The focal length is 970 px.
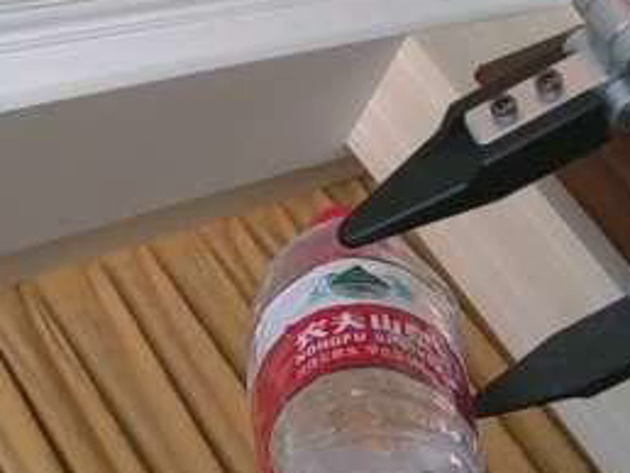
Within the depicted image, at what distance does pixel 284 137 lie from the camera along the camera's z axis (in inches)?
103.28

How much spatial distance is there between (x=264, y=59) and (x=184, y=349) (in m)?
0.882

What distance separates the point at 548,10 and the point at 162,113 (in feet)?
4.268

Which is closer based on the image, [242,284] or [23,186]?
[23,186]

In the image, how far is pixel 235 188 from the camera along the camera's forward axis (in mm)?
2792

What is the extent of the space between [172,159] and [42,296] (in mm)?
584

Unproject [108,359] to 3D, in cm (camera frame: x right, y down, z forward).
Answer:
(-55.6, 33.5, 259.1)

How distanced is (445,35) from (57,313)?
128.5 cm

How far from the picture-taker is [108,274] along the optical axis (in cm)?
275.9

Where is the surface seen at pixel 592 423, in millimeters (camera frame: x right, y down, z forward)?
(702, 474, 2393)

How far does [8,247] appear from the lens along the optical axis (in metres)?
2.290

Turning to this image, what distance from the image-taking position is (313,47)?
234.3 centimetres

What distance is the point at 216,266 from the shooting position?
115.02 inches

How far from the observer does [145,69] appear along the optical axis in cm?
207.6

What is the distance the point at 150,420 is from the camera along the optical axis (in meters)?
2.521

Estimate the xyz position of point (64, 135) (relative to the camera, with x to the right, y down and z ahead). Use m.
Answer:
(-0.523, -0.209, 2.045)

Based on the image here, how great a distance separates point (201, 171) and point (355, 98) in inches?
18.95

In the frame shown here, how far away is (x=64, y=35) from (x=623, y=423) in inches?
62.07

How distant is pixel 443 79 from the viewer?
2.473m
